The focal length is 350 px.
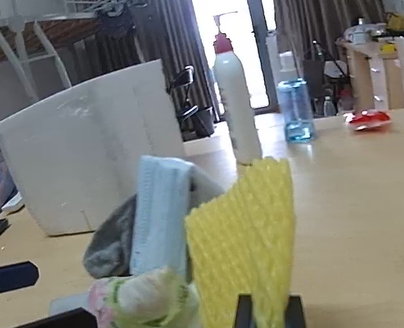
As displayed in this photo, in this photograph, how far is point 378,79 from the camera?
1609 millimetres

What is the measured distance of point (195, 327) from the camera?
18.7 cm

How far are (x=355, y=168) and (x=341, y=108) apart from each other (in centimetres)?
248.7

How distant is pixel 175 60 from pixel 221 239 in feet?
12.596

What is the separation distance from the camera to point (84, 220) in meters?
0.384

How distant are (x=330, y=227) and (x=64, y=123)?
0.276 metres

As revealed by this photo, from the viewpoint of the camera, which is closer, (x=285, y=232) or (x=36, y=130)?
(x=285, y=232)

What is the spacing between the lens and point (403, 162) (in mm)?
335

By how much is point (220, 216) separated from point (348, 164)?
270 mm

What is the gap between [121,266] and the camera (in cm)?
27.1

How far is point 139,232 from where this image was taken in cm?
25.6

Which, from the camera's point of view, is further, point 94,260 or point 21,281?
point 94,260

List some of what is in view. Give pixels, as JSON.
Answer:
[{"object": "yellow foam net sleeve", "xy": [245, 222]}]

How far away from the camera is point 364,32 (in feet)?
7.484

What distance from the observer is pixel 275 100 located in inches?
149.98

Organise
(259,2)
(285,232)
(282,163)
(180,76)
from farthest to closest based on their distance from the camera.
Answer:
(259,2) > (180,76) > (282,163) > (285,232)

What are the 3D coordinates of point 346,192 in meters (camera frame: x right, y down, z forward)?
(0.137, 0.025, 0.310)

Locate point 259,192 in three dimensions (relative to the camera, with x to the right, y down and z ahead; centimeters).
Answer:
(2.3, 1.1, 13.5)
